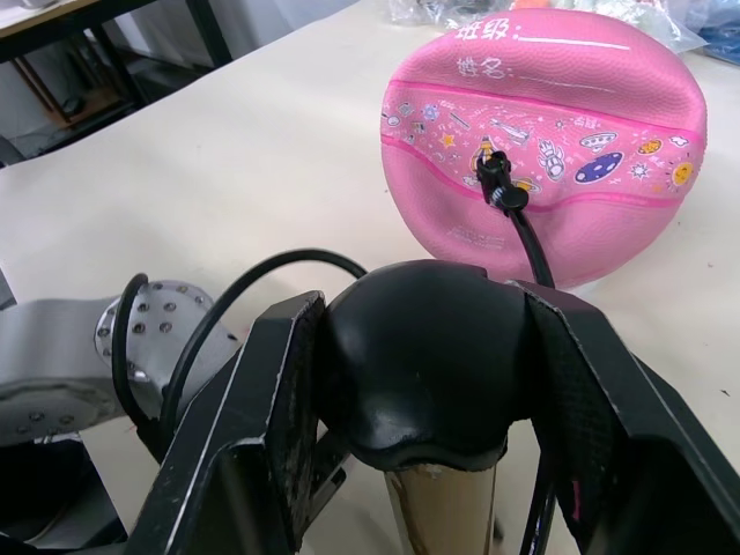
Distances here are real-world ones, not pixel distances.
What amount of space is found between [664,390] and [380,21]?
29.78 inches

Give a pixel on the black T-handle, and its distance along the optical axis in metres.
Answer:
(422, 359), 0.074 metres

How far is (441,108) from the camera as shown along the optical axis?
0.272 m

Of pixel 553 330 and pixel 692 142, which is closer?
pixel 553 330

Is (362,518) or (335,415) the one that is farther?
(362,518)

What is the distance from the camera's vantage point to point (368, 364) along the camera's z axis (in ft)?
0.247

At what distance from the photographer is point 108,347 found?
203mm

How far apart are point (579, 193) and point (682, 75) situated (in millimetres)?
69

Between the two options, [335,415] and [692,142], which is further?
[692,142]

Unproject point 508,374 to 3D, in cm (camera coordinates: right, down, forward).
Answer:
(2.3, 1.7, 7.5)

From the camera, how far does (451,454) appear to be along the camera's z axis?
6.9 centimetres

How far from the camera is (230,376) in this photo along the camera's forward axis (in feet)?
0.215

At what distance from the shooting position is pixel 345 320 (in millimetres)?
83

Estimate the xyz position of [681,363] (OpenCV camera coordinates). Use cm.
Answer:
(17.3, 5.3, 24.4)

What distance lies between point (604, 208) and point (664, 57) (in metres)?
0.077

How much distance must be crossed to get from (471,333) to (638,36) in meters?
0.222

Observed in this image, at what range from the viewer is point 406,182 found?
0.261 metres

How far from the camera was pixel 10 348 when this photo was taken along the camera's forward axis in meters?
0.191
